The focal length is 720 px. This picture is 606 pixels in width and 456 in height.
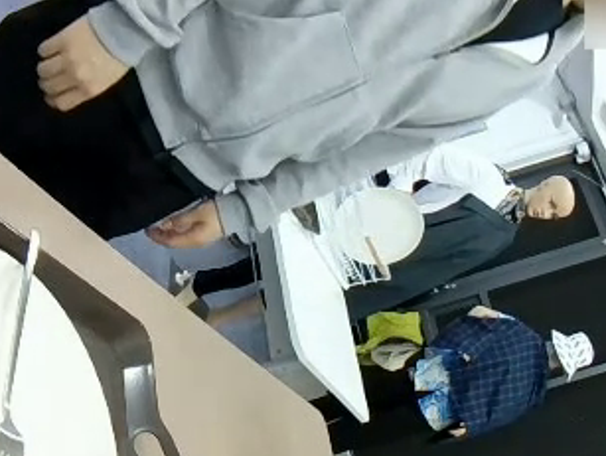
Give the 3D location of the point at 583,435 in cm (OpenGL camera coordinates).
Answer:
(163.3, -117.2, -382.3)

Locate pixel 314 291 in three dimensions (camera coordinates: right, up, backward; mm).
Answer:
(27, -142, -1617)

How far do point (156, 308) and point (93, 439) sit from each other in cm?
25.0

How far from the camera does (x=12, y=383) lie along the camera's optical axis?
1.423 feet

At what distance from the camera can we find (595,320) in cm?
400.9

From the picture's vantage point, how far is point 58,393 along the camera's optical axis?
49.2 cm

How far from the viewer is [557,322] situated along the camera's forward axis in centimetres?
410.7

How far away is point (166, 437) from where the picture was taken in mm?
605

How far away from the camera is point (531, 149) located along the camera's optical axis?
14.203 ft

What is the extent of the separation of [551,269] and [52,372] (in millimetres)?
4143

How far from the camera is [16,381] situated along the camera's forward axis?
0.453 m

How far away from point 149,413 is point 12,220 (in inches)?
8.22

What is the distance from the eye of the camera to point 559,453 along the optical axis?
3.844 meters

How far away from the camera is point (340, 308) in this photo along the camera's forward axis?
6.045 feet

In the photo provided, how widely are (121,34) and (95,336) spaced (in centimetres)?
29.1

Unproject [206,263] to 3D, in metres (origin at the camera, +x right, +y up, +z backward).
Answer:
(-0.467, -0.168, -3.448)
